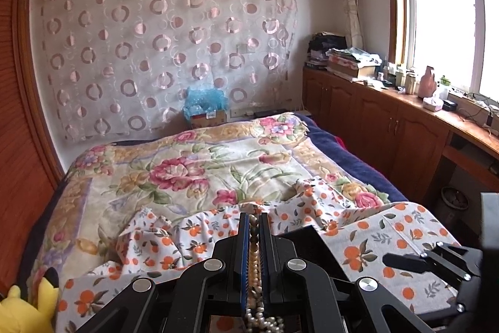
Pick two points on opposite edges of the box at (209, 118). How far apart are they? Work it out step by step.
Physical span ≈ 30.4 cm
Edges: (190, 123), (226, 115)
Apparent span = √((226 - 190)² + (123 - 115)²) = 37 px
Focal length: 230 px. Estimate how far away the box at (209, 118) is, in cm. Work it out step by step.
Depth = focal length × physical span / apparent span = 230 × 30.4 / 37 = 189.0 cm
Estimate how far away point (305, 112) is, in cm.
219.5
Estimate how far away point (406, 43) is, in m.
1.417
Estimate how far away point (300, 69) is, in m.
2.096
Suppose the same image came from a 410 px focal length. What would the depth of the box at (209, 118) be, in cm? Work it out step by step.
Depth = focal length × physical span / apparent span = 410 × 30.4 / 37 = 336.9 cm
